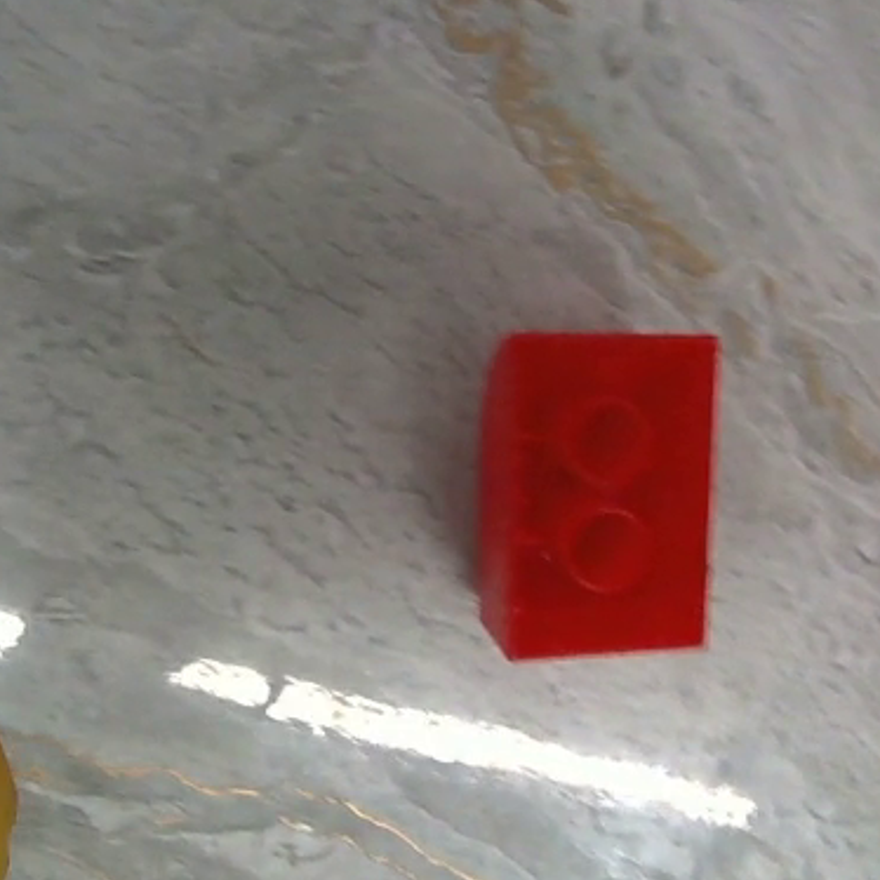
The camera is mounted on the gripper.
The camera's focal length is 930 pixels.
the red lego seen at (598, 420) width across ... 0.035 m.
